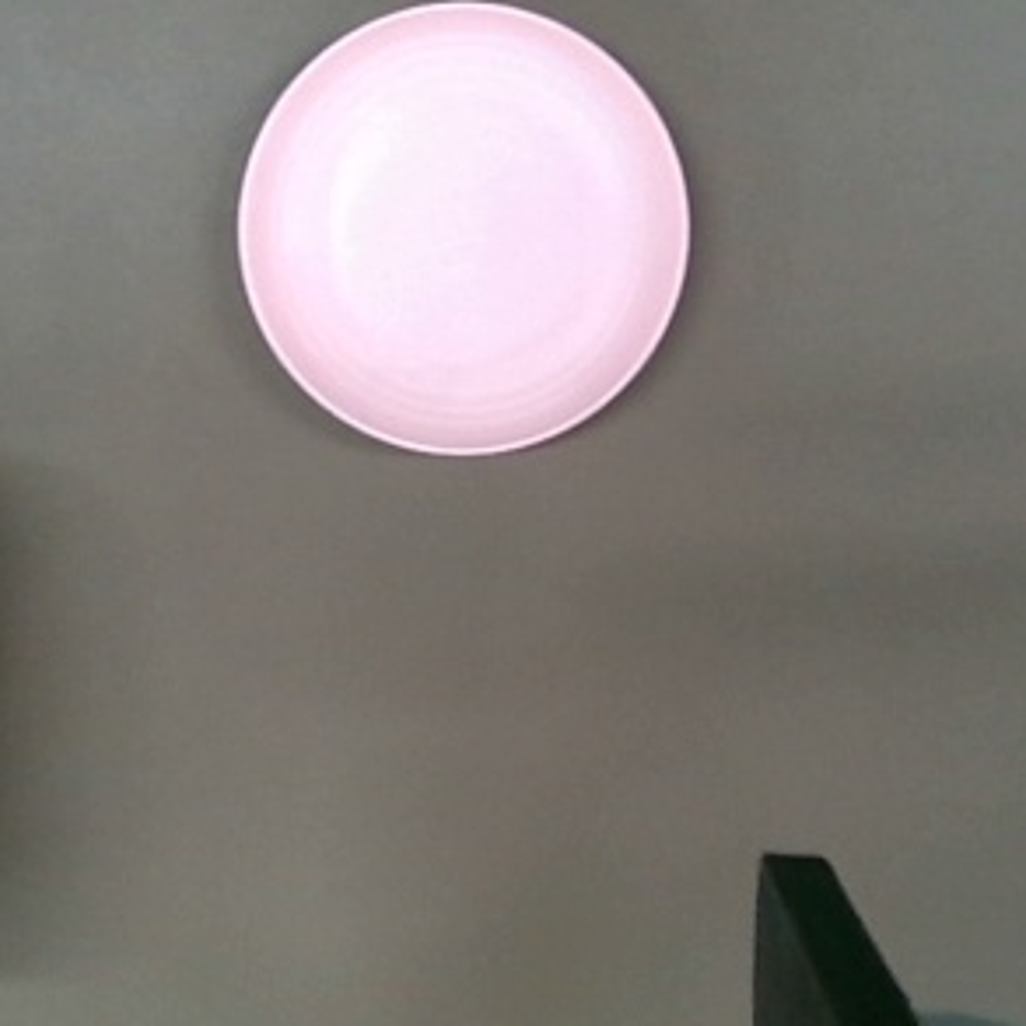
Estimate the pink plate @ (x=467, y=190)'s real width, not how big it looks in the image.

approximately 20.0 centimeters

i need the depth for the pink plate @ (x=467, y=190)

approximately 62.1 centimeters

